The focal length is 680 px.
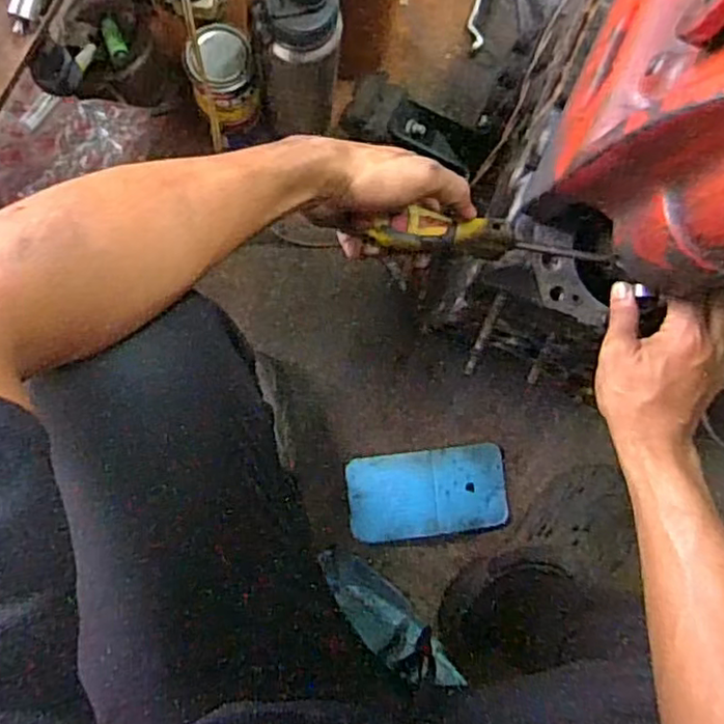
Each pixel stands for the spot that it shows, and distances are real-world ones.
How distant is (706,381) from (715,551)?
0.114 meters

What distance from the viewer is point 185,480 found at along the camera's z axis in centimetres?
42.5

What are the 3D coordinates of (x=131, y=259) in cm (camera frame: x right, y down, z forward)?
(-11.2, -5.0, 33.0)

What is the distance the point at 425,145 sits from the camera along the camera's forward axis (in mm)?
779

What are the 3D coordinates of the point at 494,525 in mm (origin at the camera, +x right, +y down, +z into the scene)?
(156, 192, 800)

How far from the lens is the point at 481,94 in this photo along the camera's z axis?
85.2cm

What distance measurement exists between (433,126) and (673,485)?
19.39 inches

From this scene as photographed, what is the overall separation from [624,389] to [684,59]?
0.211m

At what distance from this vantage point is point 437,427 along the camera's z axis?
81.0 centimetres

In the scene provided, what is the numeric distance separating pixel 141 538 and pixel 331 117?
55.8cm

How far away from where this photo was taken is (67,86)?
0.526 meters

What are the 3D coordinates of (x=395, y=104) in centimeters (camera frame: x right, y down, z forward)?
(3.7, -28.0, 73.9)

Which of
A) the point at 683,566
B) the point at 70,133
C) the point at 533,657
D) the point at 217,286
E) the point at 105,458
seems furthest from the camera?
the point at 217,286

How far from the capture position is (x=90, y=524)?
37.0 centimetres

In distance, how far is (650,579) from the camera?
44.4cm

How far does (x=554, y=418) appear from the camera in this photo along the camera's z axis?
0.805 meters

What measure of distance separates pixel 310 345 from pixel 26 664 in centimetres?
63.1

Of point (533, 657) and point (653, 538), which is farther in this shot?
point (533, 657)

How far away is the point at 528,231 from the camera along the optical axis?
1.782 ft

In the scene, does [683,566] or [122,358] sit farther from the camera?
[683,566]

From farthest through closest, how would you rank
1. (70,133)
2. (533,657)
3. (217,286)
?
(217,286) → (533,657) → (70,133)

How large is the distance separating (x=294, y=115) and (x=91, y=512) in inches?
21.31

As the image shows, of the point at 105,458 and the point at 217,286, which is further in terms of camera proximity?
the point at 217,286
